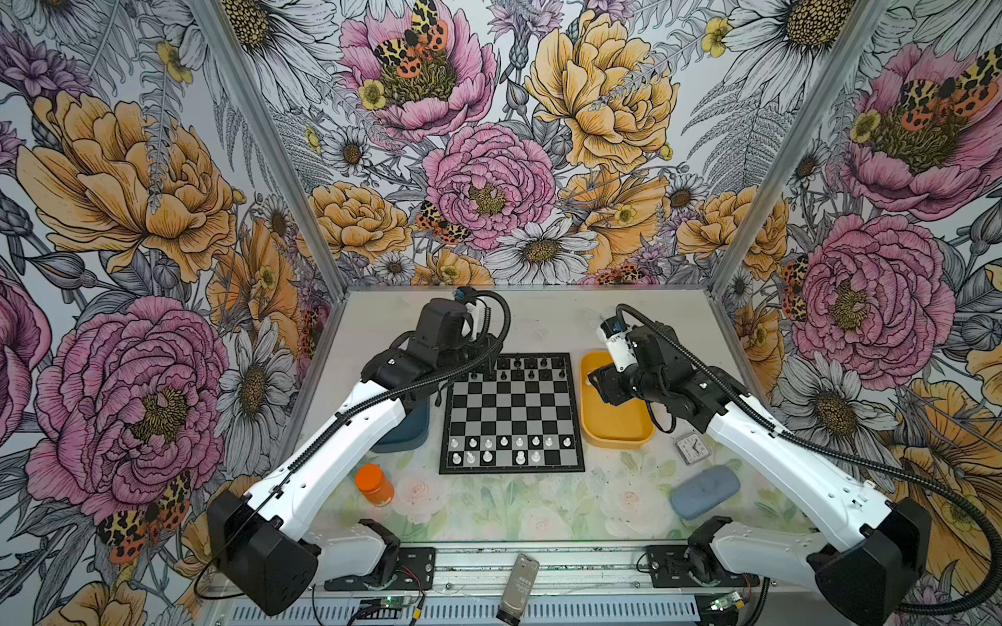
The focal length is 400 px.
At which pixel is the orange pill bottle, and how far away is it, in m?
(376, 488), 0.762 m
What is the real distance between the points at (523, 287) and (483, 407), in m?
0.468
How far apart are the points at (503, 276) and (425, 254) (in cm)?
24.7
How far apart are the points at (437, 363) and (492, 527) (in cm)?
43.8
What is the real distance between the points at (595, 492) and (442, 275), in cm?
76.1
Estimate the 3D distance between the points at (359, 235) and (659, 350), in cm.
89.8
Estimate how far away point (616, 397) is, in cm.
69.1
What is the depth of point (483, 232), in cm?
112.0
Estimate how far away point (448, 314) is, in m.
0.557
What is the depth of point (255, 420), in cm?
87.1
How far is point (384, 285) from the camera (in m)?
1.276
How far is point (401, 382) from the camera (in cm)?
50.9
